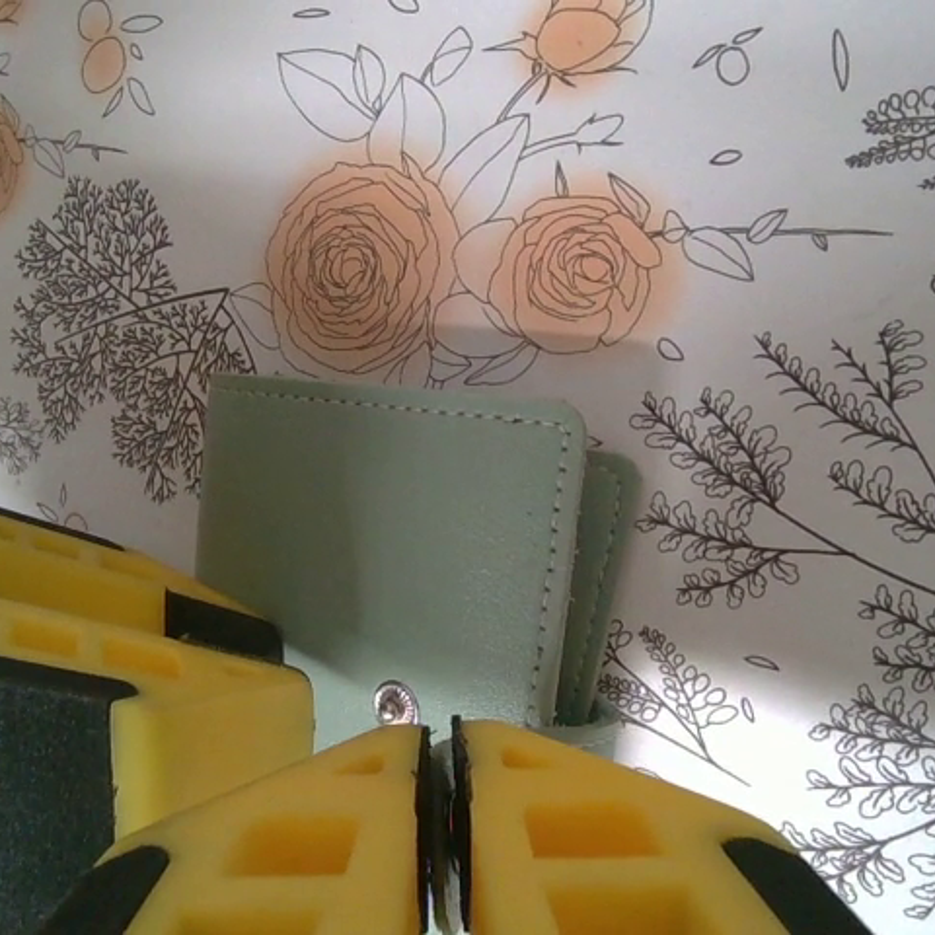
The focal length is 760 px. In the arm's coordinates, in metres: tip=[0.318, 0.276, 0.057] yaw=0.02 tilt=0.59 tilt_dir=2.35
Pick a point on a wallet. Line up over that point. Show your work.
Wallet: pixel (429, 536)
Spot straight below the gripper: (511, 692)
Error right in the picture ≈ -0.014 m
Error up in the picture ≈ 0.024 m
Picture right, in the arm's axes = (cos(yaw), sin(yaw)) = (cos(0.02), sin(0.02)) = (1.000, 0.020)
Picture up, in the arm's axes = (-sin(yaw), cos(yaw)) = (-0.020, 1.000)
Move = error right × picture right + error up × picture up = -0.014 × (1.000, 0.020) + 0.024 × (-0.020, 1.000) = (-0.014, 0.024) m
Target = tip + move = (0.318, 0.276) + (-0.014, 0.024) = (0.304, 0.300) m
Distance to move = √((-0.014)² + 0.024²) = 0.028 m
Already lined up (within 0.02 m)? 0.028 ≥ 0.02, so no
